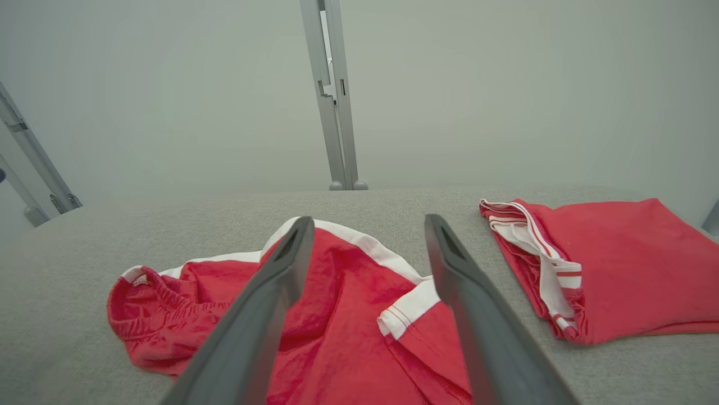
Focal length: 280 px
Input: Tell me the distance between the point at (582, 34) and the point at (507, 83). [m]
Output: I'd say 0.157 metres.
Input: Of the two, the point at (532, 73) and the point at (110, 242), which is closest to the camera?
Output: the point at (110, 242)
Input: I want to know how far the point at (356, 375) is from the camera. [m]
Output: 0.184 metres or so.
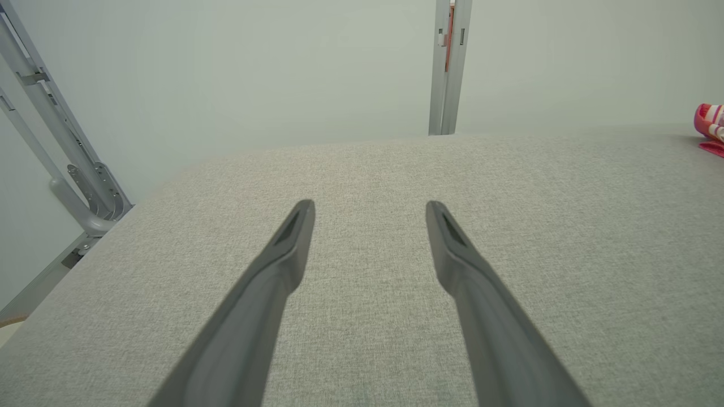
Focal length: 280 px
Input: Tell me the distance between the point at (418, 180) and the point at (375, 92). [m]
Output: I'd say 0.451 metres.
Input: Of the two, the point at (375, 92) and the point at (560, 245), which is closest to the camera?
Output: the point at (560, 245)
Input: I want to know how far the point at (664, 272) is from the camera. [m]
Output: 0.210 metres or so.
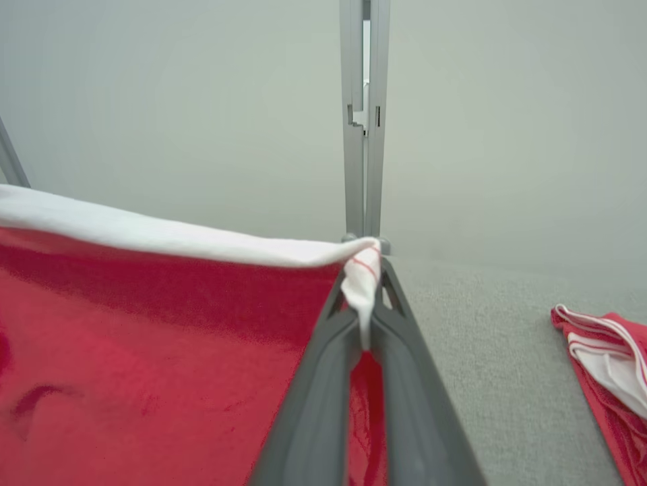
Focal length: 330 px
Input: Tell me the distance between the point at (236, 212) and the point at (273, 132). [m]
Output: I'd say 0.226 metres.
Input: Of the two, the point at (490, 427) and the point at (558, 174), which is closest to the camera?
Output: the point at (490, 427)
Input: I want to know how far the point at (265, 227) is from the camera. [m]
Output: 0.806 metres or so.
